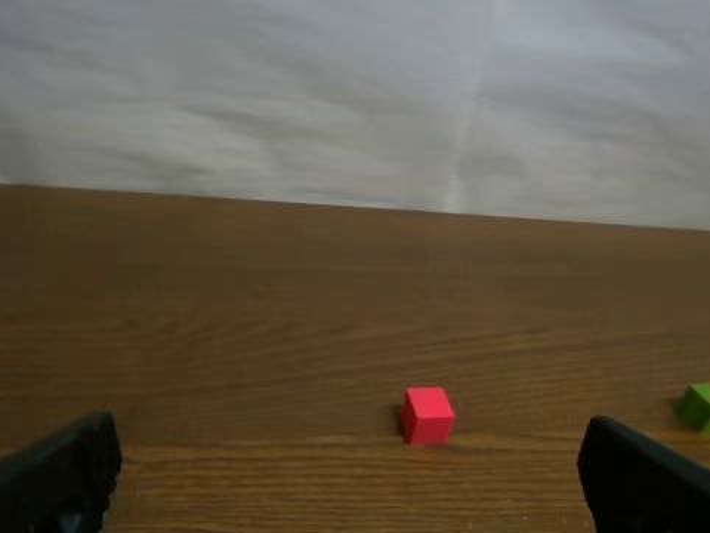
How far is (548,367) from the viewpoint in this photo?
413 mm

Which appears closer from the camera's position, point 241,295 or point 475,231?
point 241,295

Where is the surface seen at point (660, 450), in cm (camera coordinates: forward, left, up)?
(7.8, -4.9, -3.0)

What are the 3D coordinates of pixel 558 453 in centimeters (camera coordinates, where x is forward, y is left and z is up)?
(33.0, -13.9, -12.9)

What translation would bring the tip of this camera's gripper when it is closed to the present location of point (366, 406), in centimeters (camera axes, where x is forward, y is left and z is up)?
(24.8, -1.0, -6.4)

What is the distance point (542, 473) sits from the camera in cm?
31.5

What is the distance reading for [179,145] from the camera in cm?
58.4

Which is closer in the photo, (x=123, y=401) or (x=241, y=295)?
(x=123, y=401)

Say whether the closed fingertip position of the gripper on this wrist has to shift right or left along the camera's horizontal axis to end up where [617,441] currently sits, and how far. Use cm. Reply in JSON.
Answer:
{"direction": "right", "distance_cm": 4.7}

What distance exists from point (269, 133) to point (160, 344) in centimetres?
32.2

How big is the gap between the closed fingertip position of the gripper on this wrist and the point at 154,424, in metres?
0.252

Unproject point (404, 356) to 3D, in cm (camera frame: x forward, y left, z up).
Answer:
(39.9, -4.1, -7.4)

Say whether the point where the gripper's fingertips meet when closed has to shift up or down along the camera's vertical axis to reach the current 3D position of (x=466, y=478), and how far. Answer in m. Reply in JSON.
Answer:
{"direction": "down", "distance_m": 0.098}

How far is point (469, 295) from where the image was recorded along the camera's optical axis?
500 mm

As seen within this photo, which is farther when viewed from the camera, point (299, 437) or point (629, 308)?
point (629, 308)

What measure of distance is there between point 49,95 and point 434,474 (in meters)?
0.562

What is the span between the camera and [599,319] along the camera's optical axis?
49.5 centimetres

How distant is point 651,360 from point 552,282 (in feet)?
0.441

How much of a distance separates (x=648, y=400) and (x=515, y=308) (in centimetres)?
13.9

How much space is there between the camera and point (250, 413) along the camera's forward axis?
32.2cm

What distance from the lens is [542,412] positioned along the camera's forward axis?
364 mm

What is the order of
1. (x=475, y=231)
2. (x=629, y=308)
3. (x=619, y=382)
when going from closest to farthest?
(x=619, y=382) < (x=629, y=308) < (x=475, y=231)

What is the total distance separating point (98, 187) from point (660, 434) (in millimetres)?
642

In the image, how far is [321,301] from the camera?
450mm

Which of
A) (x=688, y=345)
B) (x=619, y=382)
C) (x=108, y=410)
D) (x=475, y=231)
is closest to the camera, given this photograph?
(x=108, y=410)

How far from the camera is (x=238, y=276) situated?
1.541ft

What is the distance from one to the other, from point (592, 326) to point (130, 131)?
1.832ft
